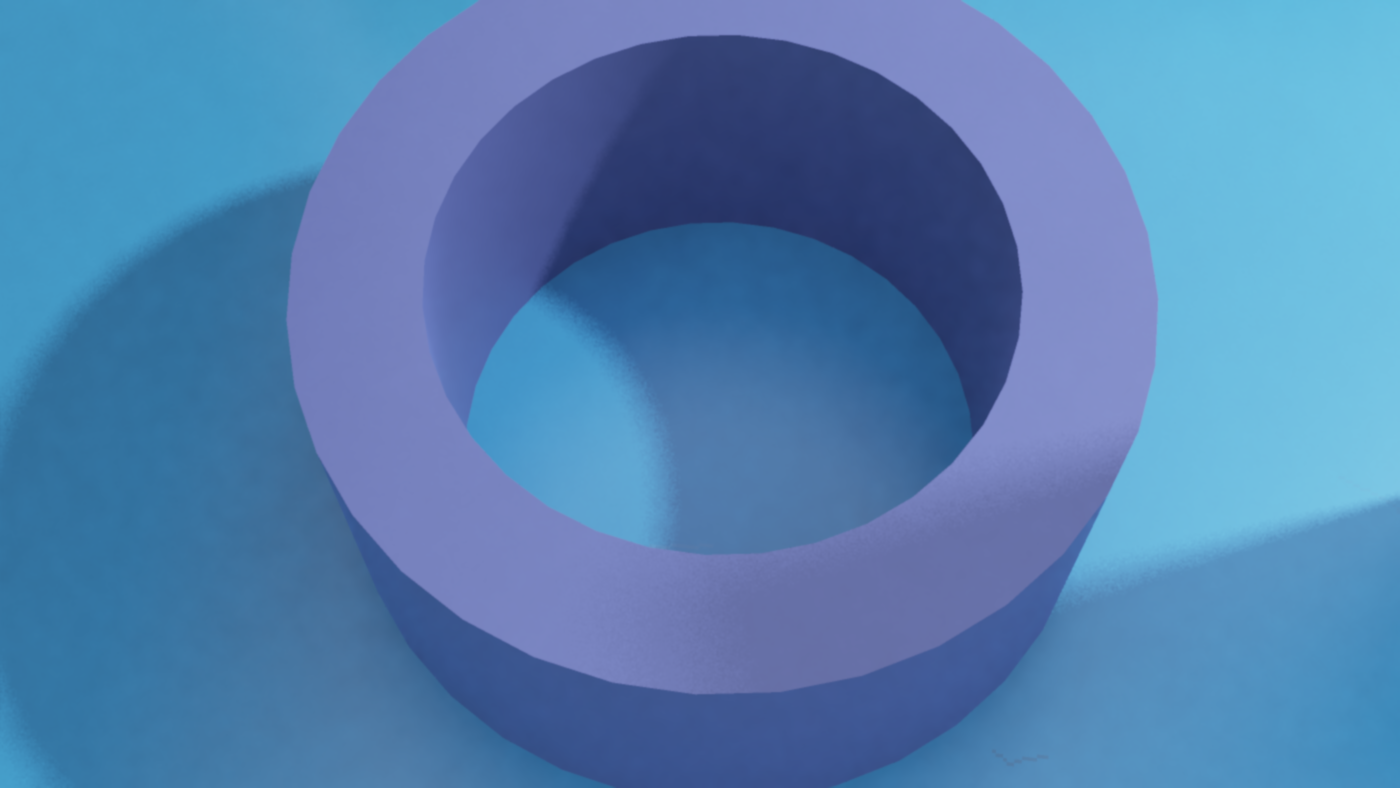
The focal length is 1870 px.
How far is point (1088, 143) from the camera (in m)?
0.25
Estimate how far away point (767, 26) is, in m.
0.26
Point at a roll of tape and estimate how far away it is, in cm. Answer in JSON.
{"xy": [750, 139], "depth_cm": 27.6}
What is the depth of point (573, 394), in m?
0.28
